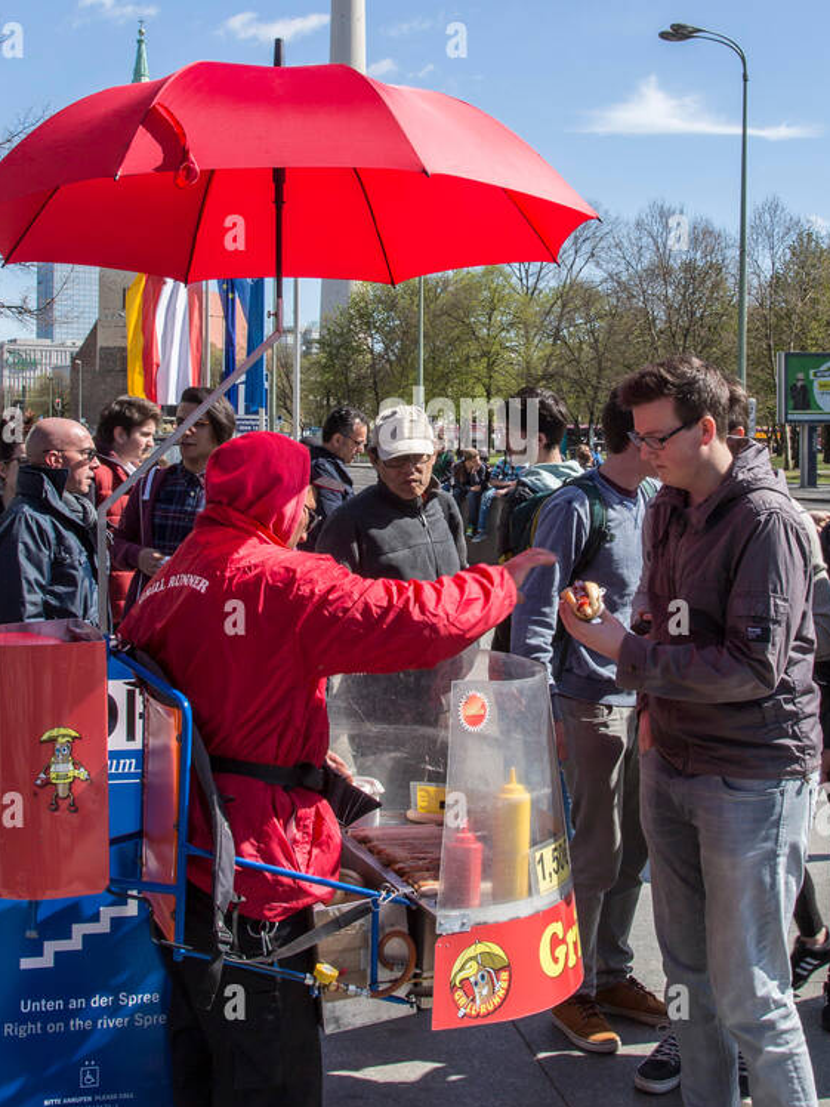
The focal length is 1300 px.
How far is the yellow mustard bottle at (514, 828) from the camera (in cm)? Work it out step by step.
Endpoints: (511, 769), (509, 902)
Physical size ≈ 29.4 cm
Size in pixels = √((511 − 509)² + (902 − 769)²) = 133 px
Distance from the camera = focal length × physical size / size in pixels = 1300 × 29.4 / 133 = 287.4 cm
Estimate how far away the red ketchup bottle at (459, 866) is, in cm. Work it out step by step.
Endpoints: (466, 822), (462, 909)
Physical size ≈ 18.8 cm
Size in pixels = √((466 − 462)² + (909 − 822)²) = 87 px
Distance from the camera = focal length × physical size / size in pixels = 1300 × 18.8 / 87 = 280.9 cm
